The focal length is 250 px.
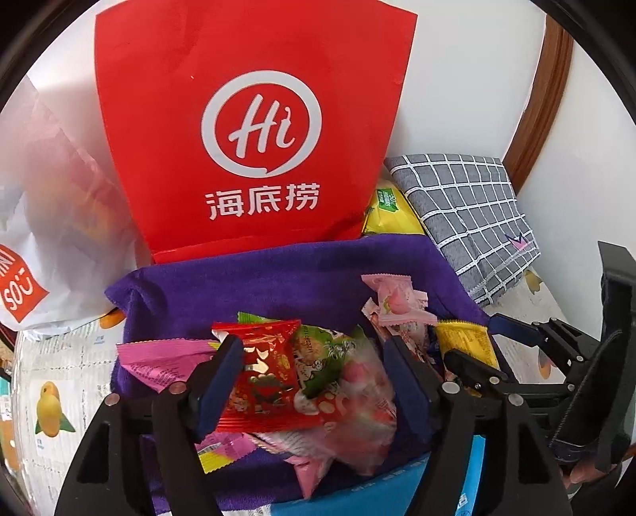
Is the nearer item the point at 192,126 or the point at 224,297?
the point at 192,126

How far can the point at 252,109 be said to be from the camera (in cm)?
13.1

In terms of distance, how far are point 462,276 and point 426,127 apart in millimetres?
238

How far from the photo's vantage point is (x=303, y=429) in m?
0.114

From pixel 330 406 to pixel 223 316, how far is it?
0.134 meters

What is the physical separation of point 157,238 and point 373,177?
209 mm

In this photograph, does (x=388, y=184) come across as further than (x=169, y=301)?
Yes

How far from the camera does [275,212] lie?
208mm

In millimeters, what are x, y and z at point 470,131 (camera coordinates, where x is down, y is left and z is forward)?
(-265, -289, 321)

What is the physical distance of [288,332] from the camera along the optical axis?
5.50 inches

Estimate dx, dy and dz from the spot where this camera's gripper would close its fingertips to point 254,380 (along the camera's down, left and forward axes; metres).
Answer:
(0.020, 0.030, -0.014)

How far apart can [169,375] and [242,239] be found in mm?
140

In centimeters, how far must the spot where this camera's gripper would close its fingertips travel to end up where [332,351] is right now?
2.3

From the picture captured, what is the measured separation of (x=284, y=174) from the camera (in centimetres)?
18.1

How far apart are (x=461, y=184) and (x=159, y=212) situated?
411mm

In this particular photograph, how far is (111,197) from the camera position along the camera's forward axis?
0.551 feet

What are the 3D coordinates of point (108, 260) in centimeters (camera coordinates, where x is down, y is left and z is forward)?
(-1.5, 19.1, 16.8)

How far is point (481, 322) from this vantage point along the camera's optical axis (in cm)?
20.3

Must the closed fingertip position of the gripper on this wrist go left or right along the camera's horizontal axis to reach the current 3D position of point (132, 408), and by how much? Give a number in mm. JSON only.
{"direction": "left", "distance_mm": 66}

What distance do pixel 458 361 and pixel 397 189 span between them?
0.240 meters

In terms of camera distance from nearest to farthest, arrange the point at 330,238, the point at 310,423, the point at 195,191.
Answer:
the point at 310,423 → the point at 195,191 → the point at 330,238

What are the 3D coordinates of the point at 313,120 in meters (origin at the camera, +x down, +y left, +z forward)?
(-0.111, 0.000, 0.150)

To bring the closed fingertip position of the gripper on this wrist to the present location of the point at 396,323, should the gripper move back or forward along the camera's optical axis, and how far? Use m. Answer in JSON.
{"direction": "forward", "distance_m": 0.047}

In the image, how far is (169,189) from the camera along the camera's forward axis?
15.6 centimetres

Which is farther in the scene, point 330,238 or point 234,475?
point 330,238

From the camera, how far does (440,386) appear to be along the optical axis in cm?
7.1

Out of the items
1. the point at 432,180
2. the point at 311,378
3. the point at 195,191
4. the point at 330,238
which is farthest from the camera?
the point at 432,180
